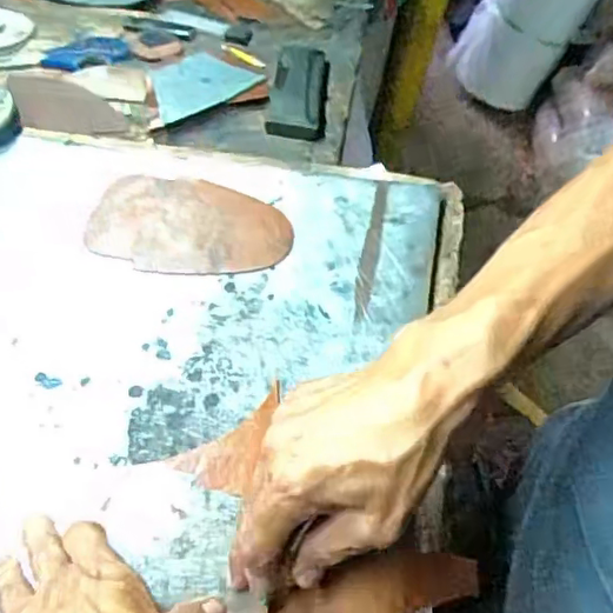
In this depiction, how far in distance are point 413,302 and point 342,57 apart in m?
0.396

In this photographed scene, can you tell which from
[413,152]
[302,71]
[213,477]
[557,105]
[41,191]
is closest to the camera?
[213,477]

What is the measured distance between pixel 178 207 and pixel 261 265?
9.2 centimetres

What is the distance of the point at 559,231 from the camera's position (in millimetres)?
339

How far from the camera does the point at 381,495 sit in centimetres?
30.5

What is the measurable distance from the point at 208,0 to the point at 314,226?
47.2cm

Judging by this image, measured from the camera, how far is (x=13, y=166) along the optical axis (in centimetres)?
56.8

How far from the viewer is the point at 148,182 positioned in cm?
55.6

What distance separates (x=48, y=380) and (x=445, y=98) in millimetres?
1983

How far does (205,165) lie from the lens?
0.577 meters

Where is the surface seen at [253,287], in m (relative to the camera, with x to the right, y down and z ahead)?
(-0.040, -0.014, 0.499)

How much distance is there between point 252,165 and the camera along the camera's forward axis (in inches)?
22.86

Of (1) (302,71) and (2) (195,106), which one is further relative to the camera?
(1) (302,71)

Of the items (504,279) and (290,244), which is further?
(290,244)

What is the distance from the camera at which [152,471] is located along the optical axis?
408 millimetres

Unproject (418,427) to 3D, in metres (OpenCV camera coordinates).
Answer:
(0.050, 0.055, 0.306)

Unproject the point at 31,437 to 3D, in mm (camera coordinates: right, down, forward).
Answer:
(-176, 83, 417)

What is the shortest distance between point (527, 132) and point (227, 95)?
6.116 ft

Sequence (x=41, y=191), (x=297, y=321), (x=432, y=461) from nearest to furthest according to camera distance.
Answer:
(x=432, y=461) < (x=297, y=321) < (x=41, y=191)

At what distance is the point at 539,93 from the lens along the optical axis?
86.55 inches

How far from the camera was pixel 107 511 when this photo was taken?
0.392 m

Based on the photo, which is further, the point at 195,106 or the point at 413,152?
the point at 413,152

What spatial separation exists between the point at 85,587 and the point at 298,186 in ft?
1.198
